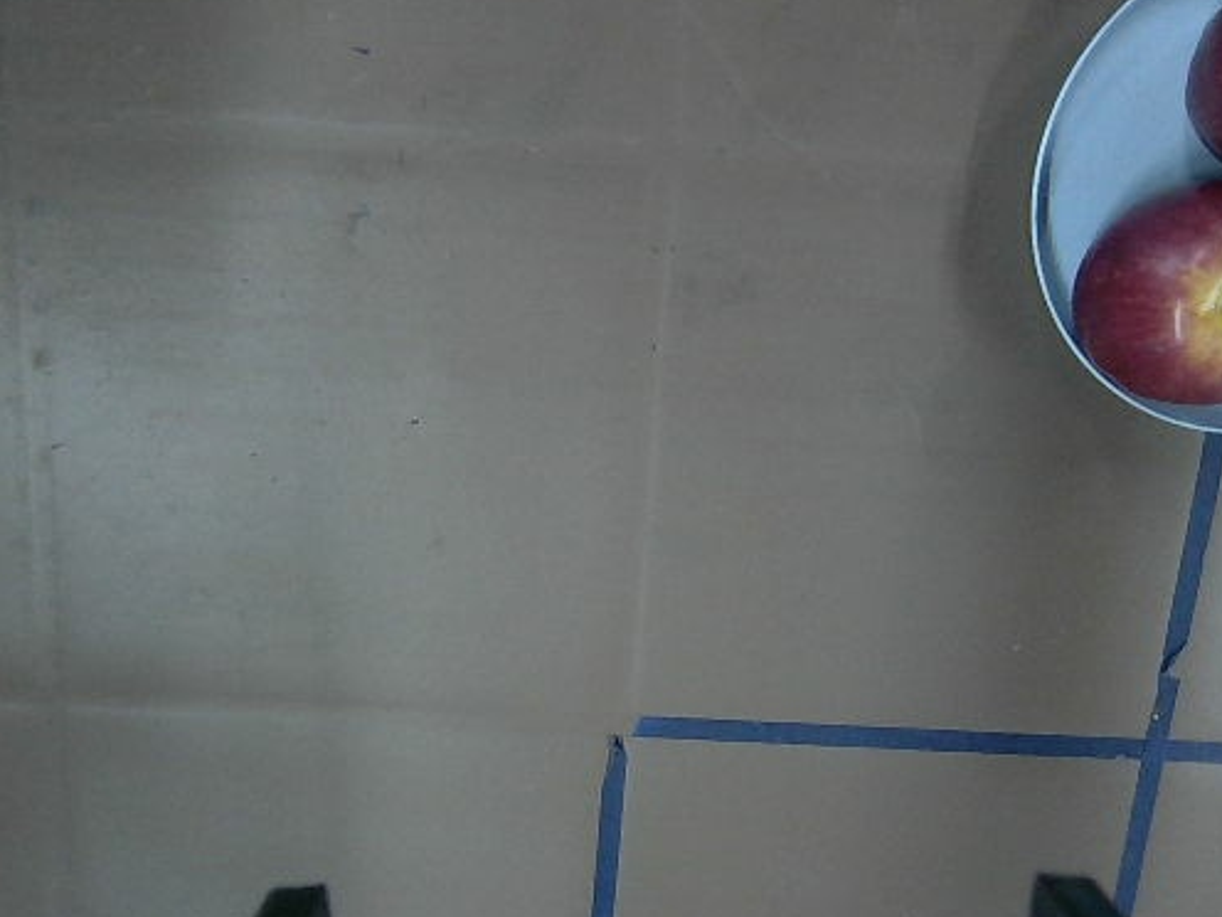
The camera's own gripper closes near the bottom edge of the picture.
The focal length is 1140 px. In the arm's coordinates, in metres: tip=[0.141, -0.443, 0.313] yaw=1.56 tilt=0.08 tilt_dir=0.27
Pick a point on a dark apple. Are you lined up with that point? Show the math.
Dark apple: at (1201, 297)
Where the gripper would land: (606, 503)
Gap right in the picture ≈ 0.199 m
Gap up in the picture ≈ 0.080 m
Picture right, in the arm's axes = (cos(yaw), sin(yaw)) = (cos(1.56), sin(1.56)) = (0.011, 1.000)
Picture up, in the arm's axes = (-sin(yaw), cos(yaw)) = (-1.000, 0.011)
Move = gap right * picture right + gap up * picture up = 0.199 * (0.011, 1.000) + 0.080 * (-1.000, 0.011) = (-0.078, 0.200) m
Goal = tip + move = (0.141, -0.443) + (-0.078, 0.200) = (0.063, -0.243) m
Distance to move = sqrt((-0.078)^2 + 0.200^2) = 0.215 m
Lined up (within 0.02 m)? 0.215 >= 0.02, so no
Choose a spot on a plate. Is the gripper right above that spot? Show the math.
Plate: at (1122, 144)
Where the gripper would land: (606, 503)
Gap right in the picture ≈ 0.197 m
Gap up in the picture ≈ 0.137 m
Picture right, in the arm's axes = (cos(yaw), sin(yaw)) = (cos(1.56), sin(1.56)) = (0.011, 1.000)
Picture up, in the arm's axes = (-sin(yaw), cos(yaw)) = (-1.000, 0.011)
Move = gap right * picture right + gap up * picture up = 0.197 * (0.011, 1.000) + 0.137 * (-1.000, 0.011) = (-0.135, 0.199) m
Goal = tip + move = (0.141, -0.443) + (-0.135, 0.199) = (0.006, -0.244) m
Distance to move = sqrt((-0.135)^2 + 0.199^2) = 0.240 m
Lined up (within 0.02 m)? 0.240 >= 0.02, so no
